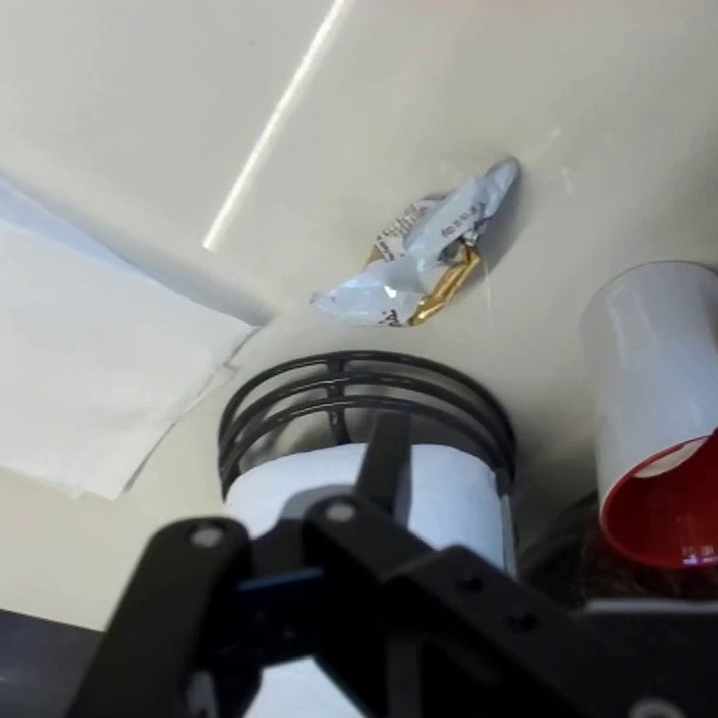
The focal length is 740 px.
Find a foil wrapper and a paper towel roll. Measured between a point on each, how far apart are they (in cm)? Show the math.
Foil wrapper: at (426, 255), depth ~ 27.7 cm
Paper towel roll: at (457, 507), depth ~ 33.1 cm
Difference across the image ~ 10.5 cm
Depth difference = 33.1 - 27.7 = 5.4 cm
Straight-line distance = sqrt(difference across the image**2 + depth difference**2) = sqrt(10.5**2 + 5.4**2) = 11.8 cm
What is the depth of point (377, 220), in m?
0.317
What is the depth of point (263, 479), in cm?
34.6
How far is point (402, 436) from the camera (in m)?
0.145
